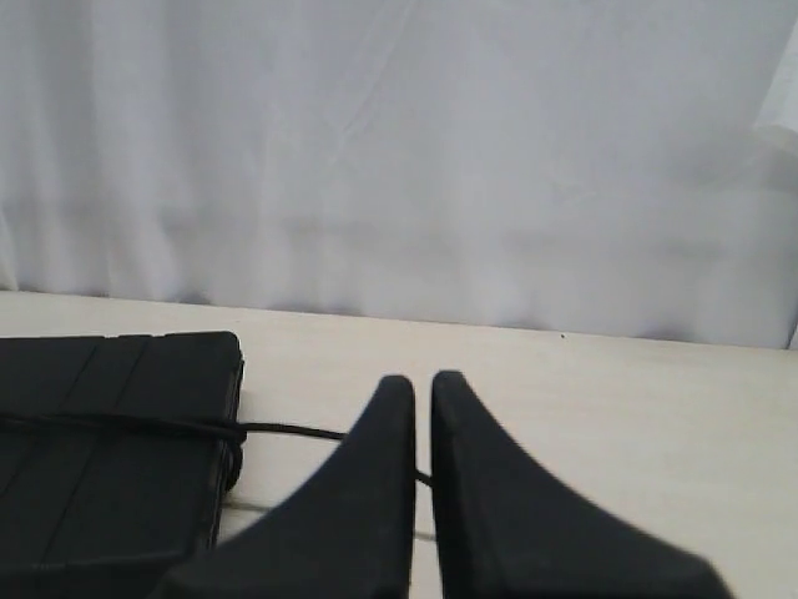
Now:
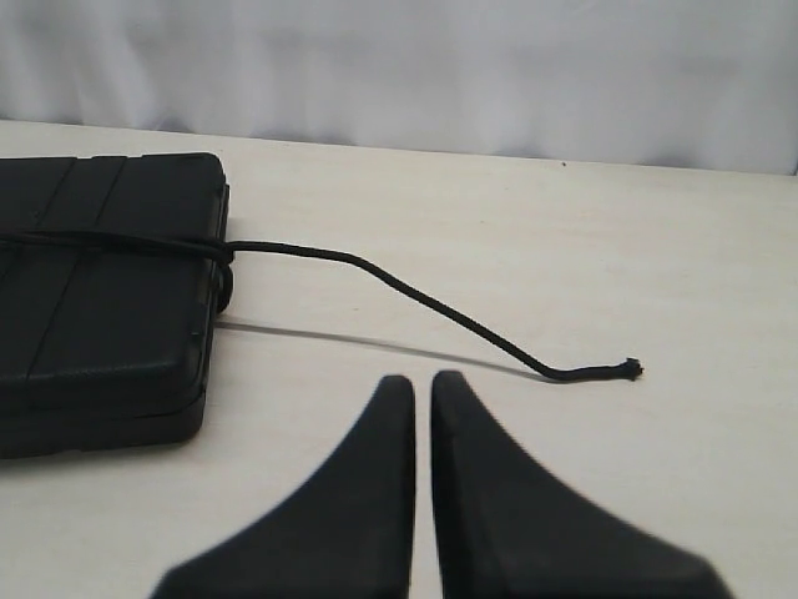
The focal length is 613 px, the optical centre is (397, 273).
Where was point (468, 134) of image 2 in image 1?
[470, 307]
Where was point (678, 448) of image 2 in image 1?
out of view
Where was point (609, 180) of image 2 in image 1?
[608, 353]
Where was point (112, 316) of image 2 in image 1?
[125, 503]
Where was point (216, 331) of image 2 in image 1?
[222, 512]
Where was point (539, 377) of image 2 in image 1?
hidden
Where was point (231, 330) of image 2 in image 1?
[236, 510]
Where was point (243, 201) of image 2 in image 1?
[255, 374]
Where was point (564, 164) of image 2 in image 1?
[563, 336]
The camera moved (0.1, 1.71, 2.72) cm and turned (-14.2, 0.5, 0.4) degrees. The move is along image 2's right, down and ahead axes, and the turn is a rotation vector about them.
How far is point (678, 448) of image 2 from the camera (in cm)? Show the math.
In image 1: out of view, so can't triangulate
Estimated depth ≈ 36.1 cm
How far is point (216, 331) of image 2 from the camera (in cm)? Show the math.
In image 1: (222, 512)
Lens distortion: small
Corrected for the turn = (222, 512) rotated by (14.2, -0.5, -0.4) degrees = (228, 351)
Shift in y = 351 − 331 = 20 px
Pixels from centre = 351 − 273 = 78 px
Depth = (focal length × move down − pixels from centre × move ahead) ÷ shift = (613 × 1.71 − 78 × 2.72) ÷ 20 = (1048.23 − 212.16) ÷ 20 = 836.07 ÷ 20 = 41.8 cm
